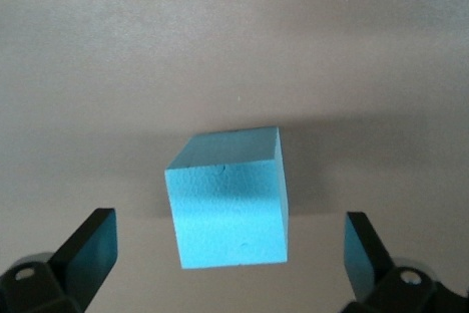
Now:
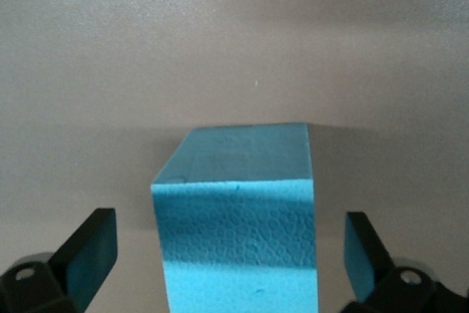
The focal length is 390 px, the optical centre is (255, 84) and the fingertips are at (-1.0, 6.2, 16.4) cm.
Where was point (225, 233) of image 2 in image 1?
[218, 202]
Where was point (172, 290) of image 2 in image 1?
[183, 247]
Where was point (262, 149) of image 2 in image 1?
[243, 145]
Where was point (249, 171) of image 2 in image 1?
[232, 157]
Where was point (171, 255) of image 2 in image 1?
[180, 220]
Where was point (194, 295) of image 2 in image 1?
[198, 250]
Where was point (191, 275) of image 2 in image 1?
[195, 235]
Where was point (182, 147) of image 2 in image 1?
[185, 147]
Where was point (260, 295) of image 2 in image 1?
[244, 247]
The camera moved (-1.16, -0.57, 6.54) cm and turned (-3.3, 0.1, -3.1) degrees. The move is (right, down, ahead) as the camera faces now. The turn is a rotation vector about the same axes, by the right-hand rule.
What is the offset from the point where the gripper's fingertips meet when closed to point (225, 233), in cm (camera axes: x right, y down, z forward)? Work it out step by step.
Match in image 1: (218, 202)
Lens distortion: small
Corrected for the turn = (218, 202) rotated by (3.3, -0.1, 3.1) degrees = (212, 176)
Parallax in y = 176 − 233 = -57 px
Pixels from centre = 176 − 84 = 92 px
Depth = (focal length × move down − pixels from centre × move ahead) / parallax = (390 × (-0.57) − 92 × 6.54) / (-57) = (-222.3 − 601.68) / (-57) = -823.98 / (-57) = 14.5 cm
Right of the camera = (x − centre x) × depth / focal length = (225 − 255) × 14.5 / 390 = -1.1 cm
Down from the camera = (y − centre y) × depth / focal length = (233 − 84) × 14.5 / 390 = 5.5 cm
From the fingertips = (right, down, depth) − fingertips = (-1.1, 5.5, 14.5) − (-1.0, 6.2, 16.4) = (-0.1, -0.7, -1.9) cm
Would the fingertips close on that exact spot? yes
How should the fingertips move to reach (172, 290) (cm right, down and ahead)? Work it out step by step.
Match in image 1: (183, 247)
Lens distortion: small
Corrected for the turn = (183, 247) rotated by (3.3, -0.1, 3.1) degrees = (176, 217)
Parallax in y = 217 − 290 = -73 px
Pixels from centre = 217 − 84 = 133 px
Depth = (focal length × move down − pixels from centre × move ahead) / parallax = (390 × (-0.57) − 133 × 6.54) / (-73) = (-222.3 − 869.82) / (-73) = -1092.12 / (-73) = 15.0 cm
Right of the camera = (x − centre x) × depth / focal length = (172 − 255) × 15.0 / 390 = -3.2 cm
Down from the camera = (y − centre y) × depth / focal length = (290 − 84) × 15.0 / 390 = 7.9 cm
From the fingertips = (right, down, depth) − fingertips = (-3.2, 7.9, 15.0) − (-1.0, 6.2, 16.4) = (-2.2, 1.7, -1.4) cm
Would the fingertips close on that exact spot? maybe
